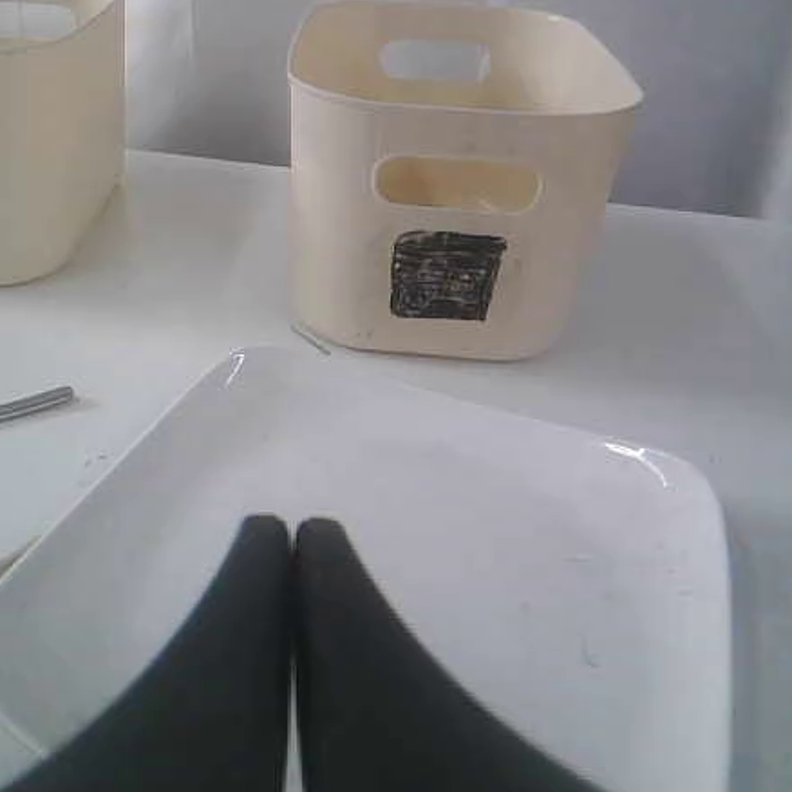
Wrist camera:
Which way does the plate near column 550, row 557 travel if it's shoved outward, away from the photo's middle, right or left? right
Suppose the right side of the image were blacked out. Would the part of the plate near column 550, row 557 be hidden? yes
